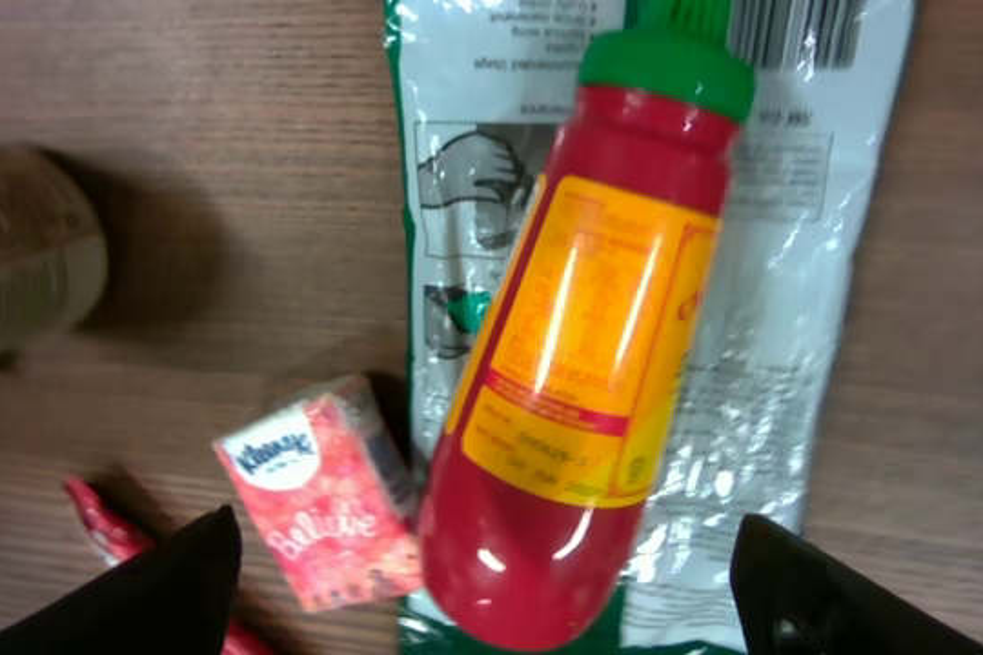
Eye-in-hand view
1. am I lined up on the packet near (312, 463) to within 4 centimeters
Return a boolean.
False
